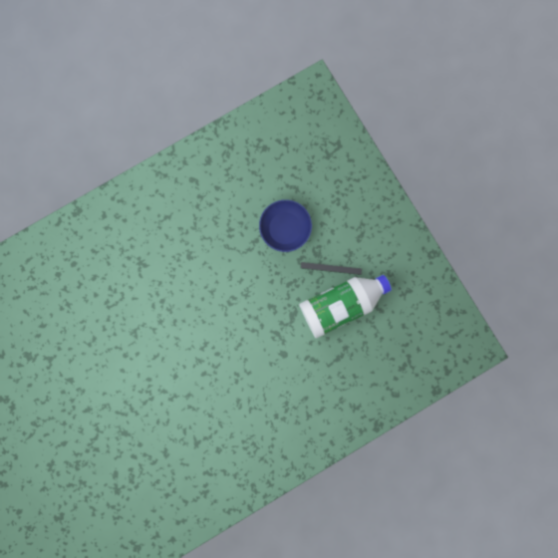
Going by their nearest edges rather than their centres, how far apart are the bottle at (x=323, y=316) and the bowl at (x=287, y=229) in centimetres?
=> 8.6
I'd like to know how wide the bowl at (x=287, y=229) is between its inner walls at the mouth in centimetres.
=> 8.6
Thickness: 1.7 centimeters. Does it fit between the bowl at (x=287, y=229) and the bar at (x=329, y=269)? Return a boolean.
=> true
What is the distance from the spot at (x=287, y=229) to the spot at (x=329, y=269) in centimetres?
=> 10.2
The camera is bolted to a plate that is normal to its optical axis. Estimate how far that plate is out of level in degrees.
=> 5
